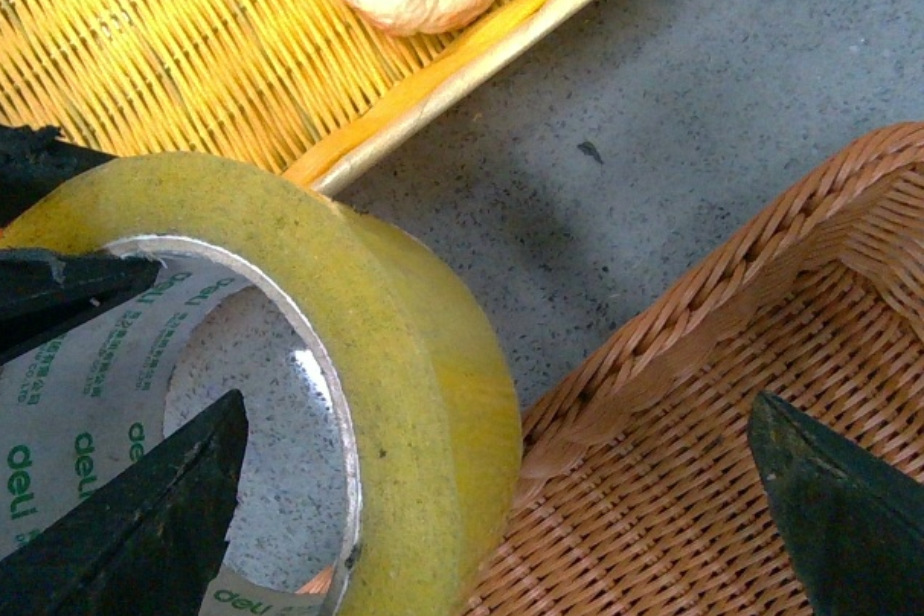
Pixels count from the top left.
<question>Where does the brown basket at pixel 641,529 lie vertically with respect to the gripper's line of approach, according to the wrist camera, in centimetres?</question>
<answer>Down by 13.2 cm</answer>
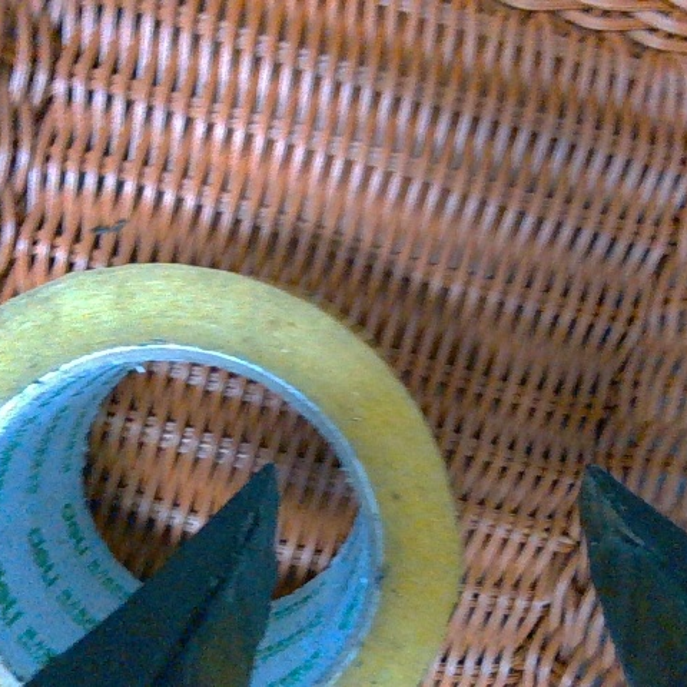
<question>Where does the brown basket at pixel 560,201 lie vertically with respect to the gripper's line of approach, according to the wrist camera, in centimetres?</question>
<answer>Up by 2.8 cm</answer>
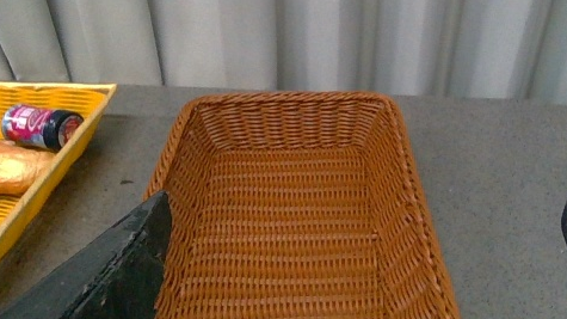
<question>Where does the brown basket at pixel 306,267 lie vertically with respect to the gripper's line of approach, according to the wrist camera, in centimetres?</question>
<answer>Down by 26.1 cm</answer>
